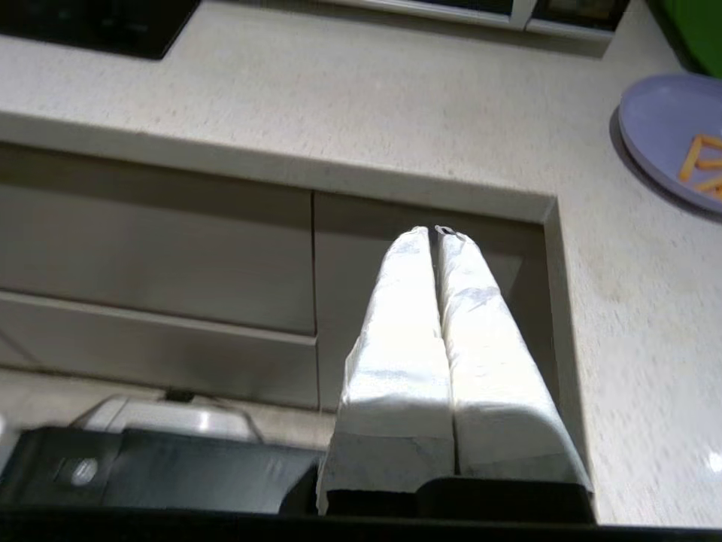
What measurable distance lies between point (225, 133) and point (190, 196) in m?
0.091

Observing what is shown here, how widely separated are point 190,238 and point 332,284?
0.562 ft

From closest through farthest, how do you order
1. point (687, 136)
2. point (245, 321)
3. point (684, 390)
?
point (684, 390), point (687, 136), point (245, 321)

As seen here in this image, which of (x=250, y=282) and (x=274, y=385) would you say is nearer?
(x=250, y=282)

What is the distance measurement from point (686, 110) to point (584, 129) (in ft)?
0.422

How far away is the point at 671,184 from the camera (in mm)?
405

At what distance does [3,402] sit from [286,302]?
0.859 m

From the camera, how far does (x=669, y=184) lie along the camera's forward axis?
0.405 metres

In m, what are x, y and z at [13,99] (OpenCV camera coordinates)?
(-0.317, -0.156, 0.451)

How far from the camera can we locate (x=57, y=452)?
1.073 feet

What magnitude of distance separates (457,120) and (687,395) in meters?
0.297

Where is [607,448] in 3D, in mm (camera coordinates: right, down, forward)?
(157, 113, 297)

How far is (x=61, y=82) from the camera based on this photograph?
0.468m

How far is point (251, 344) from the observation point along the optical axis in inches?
30.85

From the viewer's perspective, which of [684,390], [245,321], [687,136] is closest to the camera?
[684,390]

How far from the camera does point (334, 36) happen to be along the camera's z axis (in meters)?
0.522

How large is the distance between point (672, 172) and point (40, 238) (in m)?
0.704

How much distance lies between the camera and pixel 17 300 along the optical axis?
2.495 ft

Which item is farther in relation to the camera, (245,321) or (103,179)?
(245,321)

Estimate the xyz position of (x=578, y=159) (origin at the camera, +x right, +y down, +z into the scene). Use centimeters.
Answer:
(19.9, -10.2, 43.1)

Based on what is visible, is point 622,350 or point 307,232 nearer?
point 622,350

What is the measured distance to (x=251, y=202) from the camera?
485 mm

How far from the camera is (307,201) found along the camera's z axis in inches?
18.61
